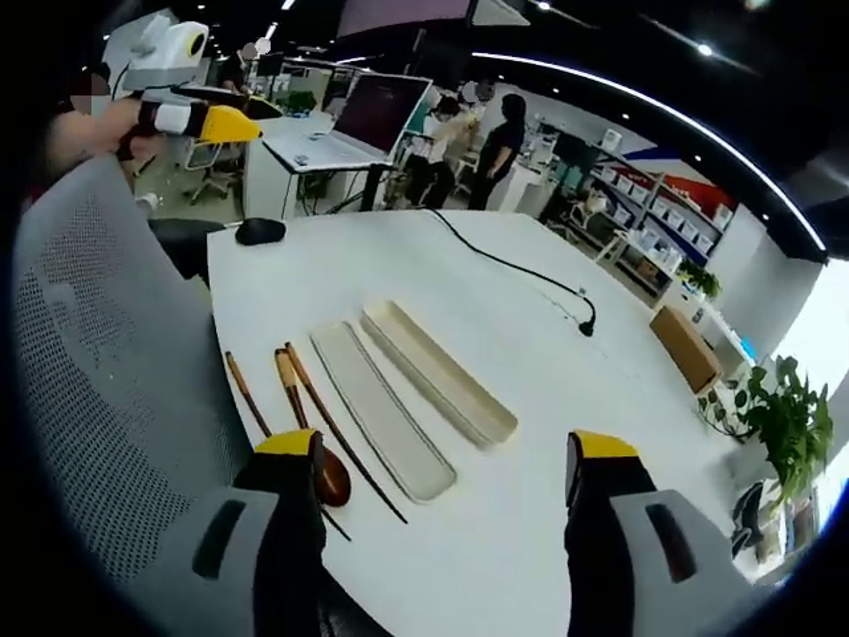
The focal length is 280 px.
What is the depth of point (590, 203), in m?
3.971
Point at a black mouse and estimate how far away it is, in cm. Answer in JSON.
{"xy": [261, 231], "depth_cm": 42.4}
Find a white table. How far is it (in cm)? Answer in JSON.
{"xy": [556, 398], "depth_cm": 37.9}
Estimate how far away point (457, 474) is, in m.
0.252
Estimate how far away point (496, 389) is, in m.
0.361
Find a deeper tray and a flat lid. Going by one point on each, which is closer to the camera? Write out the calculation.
Deeper tray: at (438, 373), depth ≈ 34.4 cm
Flat lid: at (377, 414), depth ≈ 27.9 cm
Comparison: 27.9 < 34.4
Closer to the camera: flat lid
